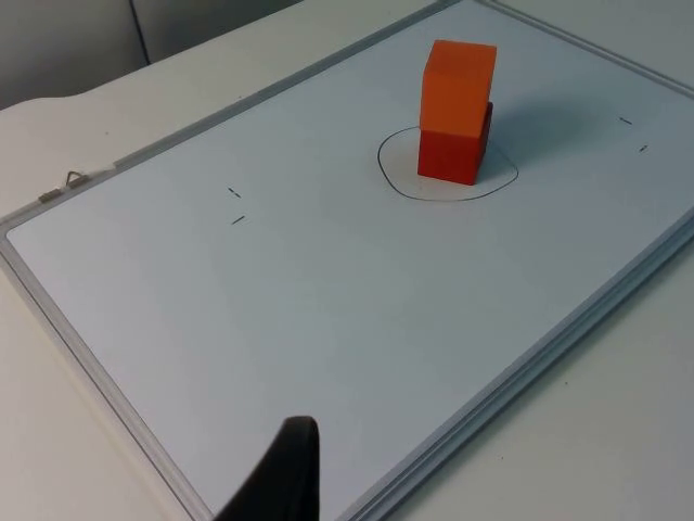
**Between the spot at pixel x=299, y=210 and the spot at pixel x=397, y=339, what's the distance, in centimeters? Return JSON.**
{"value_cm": 15.1}

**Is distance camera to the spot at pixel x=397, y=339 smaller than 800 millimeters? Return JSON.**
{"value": true}

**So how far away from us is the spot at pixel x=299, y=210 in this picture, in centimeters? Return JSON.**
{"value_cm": 55.0}

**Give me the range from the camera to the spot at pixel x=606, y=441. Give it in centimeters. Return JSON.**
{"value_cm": 41.2}

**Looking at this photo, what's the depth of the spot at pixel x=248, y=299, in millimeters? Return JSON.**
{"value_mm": 490}

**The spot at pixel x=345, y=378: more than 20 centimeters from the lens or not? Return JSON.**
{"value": true}

